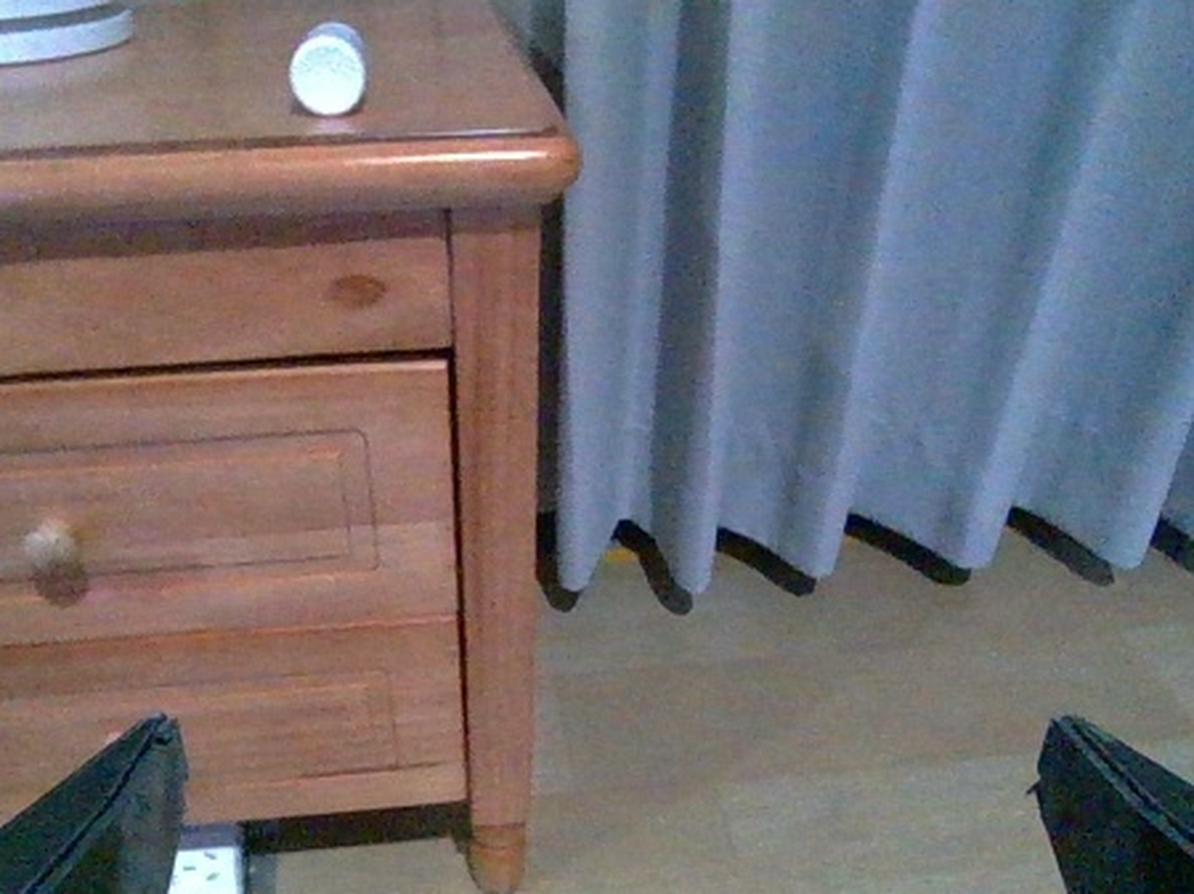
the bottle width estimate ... 3 centimeters
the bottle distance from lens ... 43 centimeters
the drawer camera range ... 51 centimeters
